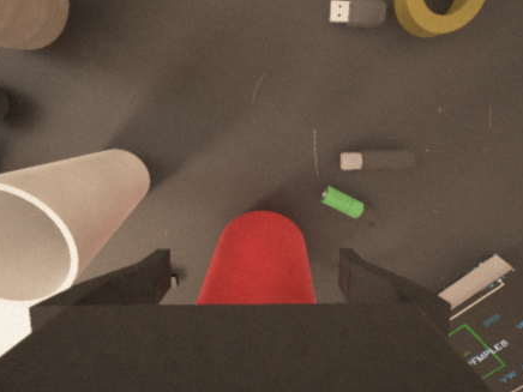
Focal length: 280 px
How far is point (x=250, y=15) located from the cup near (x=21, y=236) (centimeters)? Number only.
20
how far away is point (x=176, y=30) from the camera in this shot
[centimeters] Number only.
20
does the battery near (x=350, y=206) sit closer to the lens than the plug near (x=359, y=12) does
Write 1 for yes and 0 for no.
0
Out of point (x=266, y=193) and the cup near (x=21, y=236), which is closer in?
cup near (x=21, y=236)
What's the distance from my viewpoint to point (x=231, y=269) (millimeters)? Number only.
176
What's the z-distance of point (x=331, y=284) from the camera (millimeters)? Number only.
272
